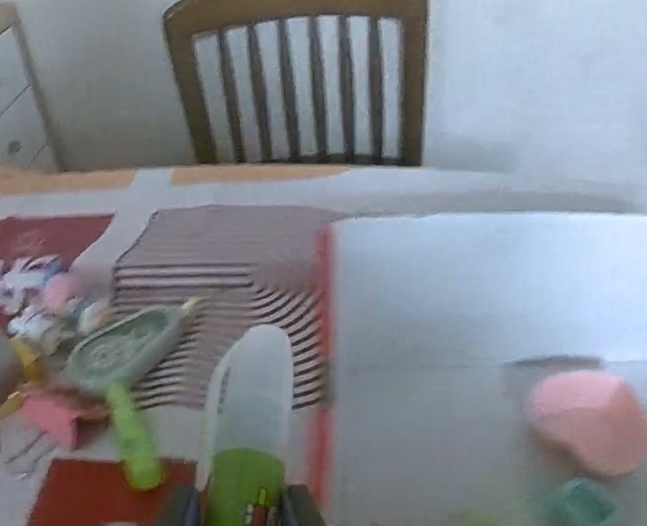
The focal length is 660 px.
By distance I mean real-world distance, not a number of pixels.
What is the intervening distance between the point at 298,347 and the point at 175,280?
10.8cm

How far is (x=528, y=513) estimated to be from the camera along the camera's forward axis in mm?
317

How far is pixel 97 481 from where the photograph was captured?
0.34 meters

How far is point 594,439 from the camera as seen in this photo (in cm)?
32.8

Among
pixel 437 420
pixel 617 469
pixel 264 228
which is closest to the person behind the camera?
pixel 617 469

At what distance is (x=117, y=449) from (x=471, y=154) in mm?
1068

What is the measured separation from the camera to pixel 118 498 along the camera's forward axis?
1.098 feet

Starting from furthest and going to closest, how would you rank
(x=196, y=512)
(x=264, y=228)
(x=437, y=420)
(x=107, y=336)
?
(x=264, y=228) → (x=107, y=336) → (x=437, y=420) → (x=196, y=512)

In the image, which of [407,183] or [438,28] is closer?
[407,183]

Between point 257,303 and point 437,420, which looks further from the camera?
point 257,303

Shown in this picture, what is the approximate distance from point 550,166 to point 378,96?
0.39 meters

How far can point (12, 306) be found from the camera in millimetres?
469

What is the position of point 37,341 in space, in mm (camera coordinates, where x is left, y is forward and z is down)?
(194, 418, 51)

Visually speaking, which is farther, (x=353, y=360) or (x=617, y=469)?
(x=353, y=360)

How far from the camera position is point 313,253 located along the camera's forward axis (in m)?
0.49

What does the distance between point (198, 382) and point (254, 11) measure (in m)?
0.86

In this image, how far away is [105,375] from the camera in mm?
393

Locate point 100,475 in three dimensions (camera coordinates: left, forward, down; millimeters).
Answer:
(127, 348, 121)

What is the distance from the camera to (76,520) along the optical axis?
0.33 m

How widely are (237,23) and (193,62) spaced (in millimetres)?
104

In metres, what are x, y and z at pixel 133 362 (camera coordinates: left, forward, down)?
(0.119, 0.398, 0.061)

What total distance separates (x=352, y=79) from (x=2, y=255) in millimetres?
831

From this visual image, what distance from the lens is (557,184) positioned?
1.826ft
